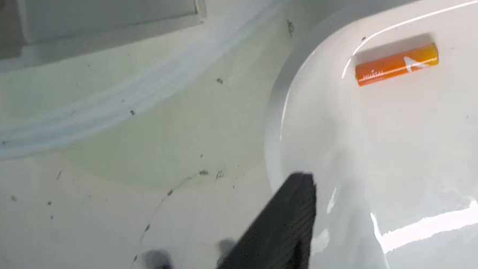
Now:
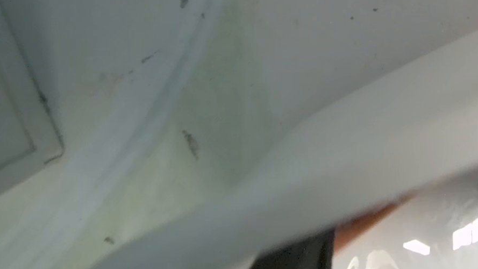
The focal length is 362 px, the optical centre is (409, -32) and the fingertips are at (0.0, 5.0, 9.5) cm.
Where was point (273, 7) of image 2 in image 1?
out of view
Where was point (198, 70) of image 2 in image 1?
out of view
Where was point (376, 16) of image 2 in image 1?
out of view
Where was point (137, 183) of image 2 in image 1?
[249, 47]
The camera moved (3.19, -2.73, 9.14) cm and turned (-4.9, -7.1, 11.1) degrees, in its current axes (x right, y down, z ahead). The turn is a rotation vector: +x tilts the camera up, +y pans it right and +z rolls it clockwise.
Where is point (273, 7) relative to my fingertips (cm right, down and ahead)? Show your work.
Same point in image 1: out of view, so can't triangulate
Estimated depth: about 10.1 cm
Right of the camera = (x - centre x) * depth / focal length = (273 - 409) * 10.1 / 362 = -3.8 cm
Down from the camera = (y - centre y) * depth / focal length = (7 - (-32)) * 10.1 / 362 = 1.1 cm
From the fingertips = (right, down, depth) - fingertips = (-3.8, 1.1, 10.1) - (0.0, 5.0, 9.5) = (-3.8, -3.9, 0.6) cm
Between the fingers? no
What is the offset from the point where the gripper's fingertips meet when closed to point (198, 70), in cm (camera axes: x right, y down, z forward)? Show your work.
Same point in image 1: out of view, so can't triangulate
Estimated depth: about 10.6 cm
Right of the camera: about -6.2 cm
Down from the camera: about 2.8 cm
From the fingertips = (right, down, depth) - fingertips = (-6.2, 2.8, 10.6) - (0.0, 5.0, 9.5) = (-6.2, -2.2, 1.1) cm
Between the fingers? no
